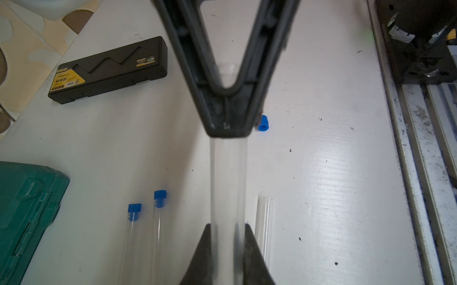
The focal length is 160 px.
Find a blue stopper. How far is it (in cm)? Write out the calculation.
Pixel: (161, 193)
Endpoints: (160, 190), (160, 207)
Apparent size = 207 - 190 = 17 px
True size ≈ 2.2 cm
Depth = focal length * true size / apparent size = 160 * 2.2 / 17 = 20.7 cm
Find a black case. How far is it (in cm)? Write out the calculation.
Pixel: (107, 71)
Endpoints: (51, 86), (166, 55)
Apparent size = sqrt((166 - 51)^2 + (86 - 55)^2) = 119 px
True size ≈ 24.3 cm
Depth = focal length * true size / apparent size = 160 * 24.3 / 119 = 32.7 cm
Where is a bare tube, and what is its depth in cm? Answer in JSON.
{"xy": [227, 265], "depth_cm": 7.1}
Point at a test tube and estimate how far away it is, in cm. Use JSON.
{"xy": [126, 272], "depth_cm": 19.9}
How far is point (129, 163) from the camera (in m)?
0.257
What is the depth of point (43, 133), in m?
0.313
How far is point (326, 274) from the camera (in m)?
0.170
